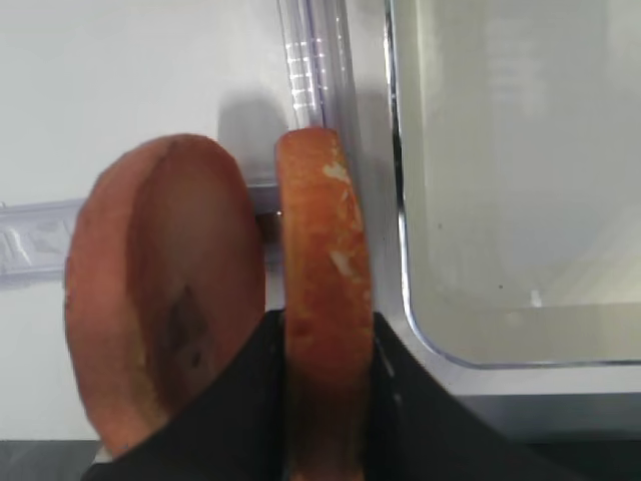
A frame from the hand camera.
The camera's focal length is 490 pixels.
Locate the tray and estimate the distance from the camera (centimeters). Write 'N/A' for anything that's not in the picture.
Answer: [522, 189], 17.5 cm
Estimate the camera's range to the spot at pixel [70, 193]. Report lengths in centimeters. Number only.
Answer: 19.5
